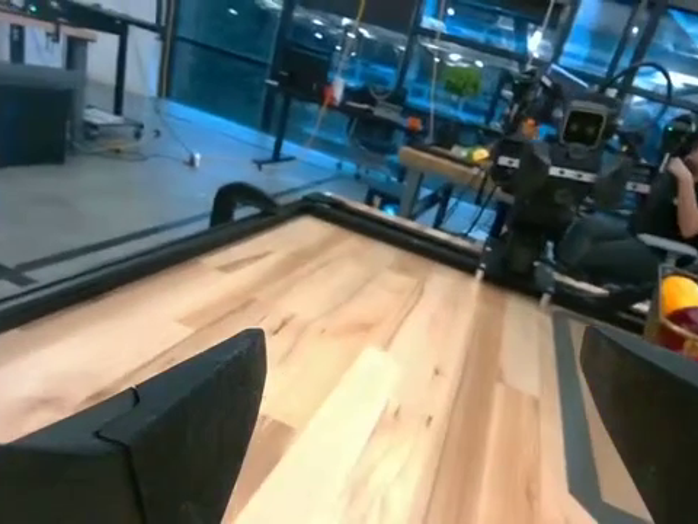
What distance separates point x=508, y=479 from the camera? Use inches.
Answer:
Roughly 13.4 in from the viewpoint.
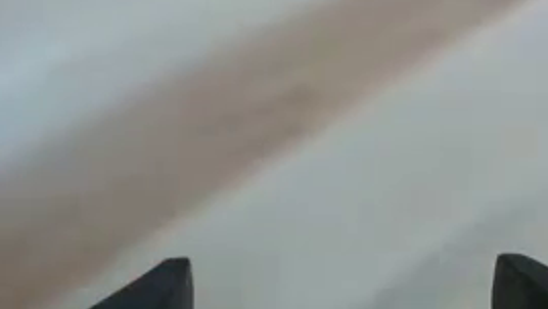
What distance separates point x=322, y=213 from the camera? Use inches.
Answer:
Roughly 6.6 in from the viewpoint.
